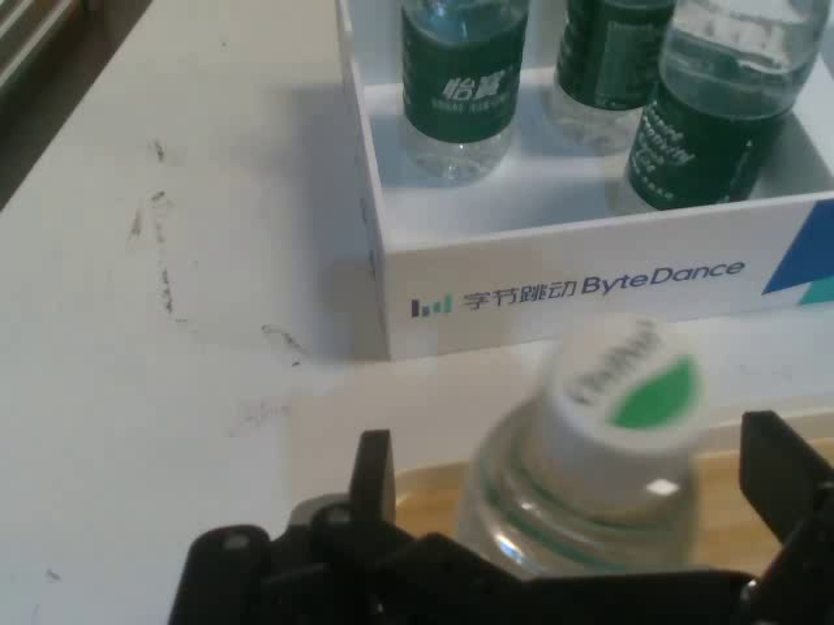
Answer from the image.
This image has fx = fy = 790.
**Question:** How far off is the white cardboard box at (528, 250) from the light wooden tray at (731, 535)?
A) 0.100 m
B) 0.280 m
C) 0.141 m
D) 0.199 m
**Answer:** C

